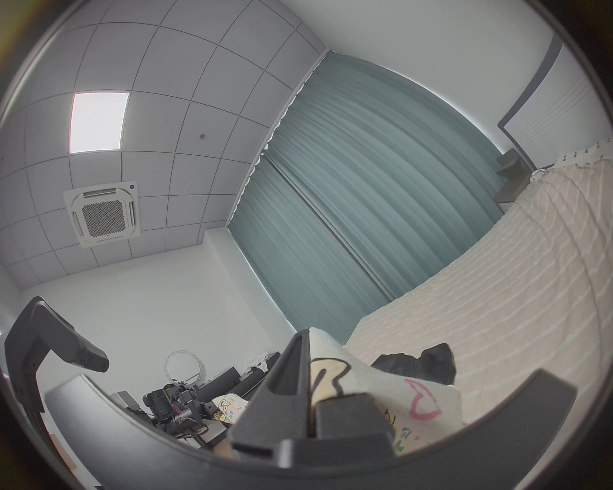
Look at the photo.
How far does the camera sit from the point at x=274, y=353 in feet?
7.1
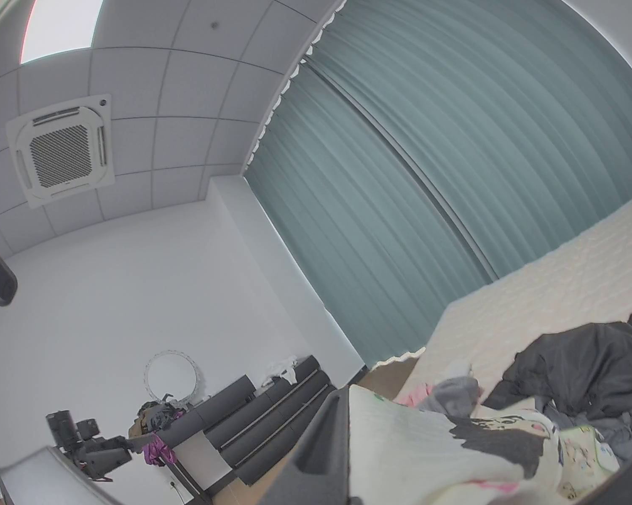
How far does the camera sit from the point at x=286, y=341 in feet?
7.3
